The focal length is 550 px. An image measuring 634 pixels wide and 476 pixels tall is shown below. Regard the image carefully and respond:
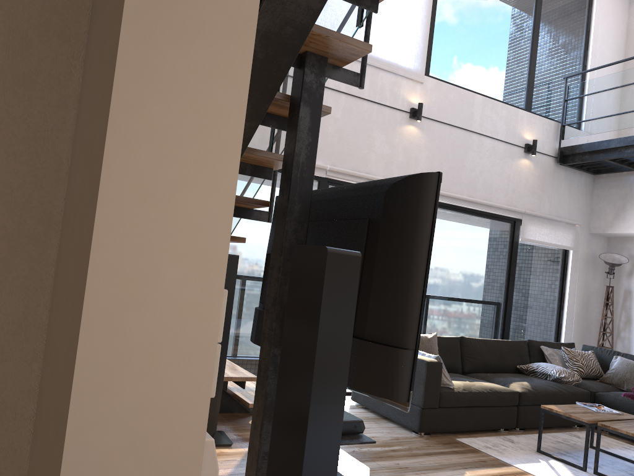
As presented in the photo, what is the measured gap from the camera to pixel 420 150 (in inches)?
223

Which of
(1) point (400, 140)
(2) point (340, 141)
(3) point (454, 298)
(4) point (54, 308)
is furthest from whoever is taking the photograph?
(3) point (454, 298)

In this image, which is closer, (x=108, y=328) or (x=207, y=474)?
(x=108, y=328)

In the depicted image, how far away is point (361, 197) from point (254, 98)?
0.51 meters

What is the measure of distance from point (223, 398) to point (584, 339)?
16.4 feet

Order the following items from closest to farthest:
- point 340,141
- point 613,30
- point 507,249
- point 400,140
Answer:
1. point 340,141
2. point 400,140
3. point 507,249
4. point 613,30

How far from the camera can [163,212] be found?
51 centimetres

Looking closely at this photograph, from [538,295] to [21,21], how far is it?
6.74 metres

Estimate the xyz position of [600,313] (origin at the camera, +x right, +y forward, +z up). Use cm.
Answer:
(370, 715, -87)

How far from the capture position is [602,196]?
6.91 metres

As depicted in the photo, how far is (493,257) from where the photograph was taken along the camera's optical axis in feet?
20.7

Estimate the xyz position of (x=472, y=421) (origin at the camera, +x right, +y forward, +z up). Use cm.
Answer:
(125, 442, -140)

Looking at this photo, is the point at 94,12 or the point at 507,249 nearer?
the point at 94,12

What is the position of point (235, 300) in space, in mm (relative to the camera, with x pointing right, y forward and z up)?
(-711, 4791, -475)

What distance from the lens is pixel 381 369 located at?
1721 mm

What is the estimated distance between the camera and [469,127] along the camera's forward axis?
19.7 ft

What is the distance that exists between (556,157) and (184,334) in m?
6.95

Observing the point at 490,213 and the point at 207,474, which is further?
the point at 490,213

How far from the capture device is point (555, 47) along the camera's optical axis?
6741 millimetres

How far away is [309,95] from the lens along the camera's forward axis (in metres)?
2.15

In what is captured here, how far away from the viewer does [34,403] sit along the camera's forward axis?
0.82 meters

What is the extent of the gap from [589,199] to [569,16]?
230 centimetres

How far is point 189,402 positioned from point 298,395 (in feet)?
1.77
